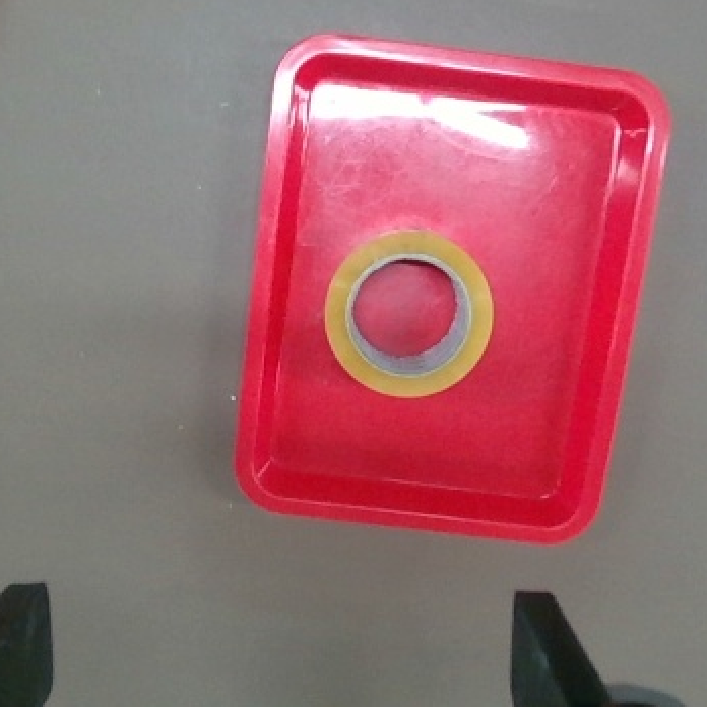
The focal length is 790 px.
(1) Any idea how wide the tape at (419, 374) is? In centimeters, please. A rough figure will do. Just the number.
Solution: 12
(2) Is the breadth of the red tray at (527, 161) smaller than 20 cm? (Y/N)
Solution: N
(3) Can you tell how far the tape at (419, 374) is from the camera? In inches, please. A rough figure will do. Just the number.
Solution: 22
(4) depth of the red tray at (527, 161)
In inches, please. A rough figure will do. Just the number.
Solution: 22
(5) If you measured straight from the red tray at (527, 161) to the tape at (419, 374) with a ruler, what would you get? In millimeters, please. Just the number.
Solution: 168
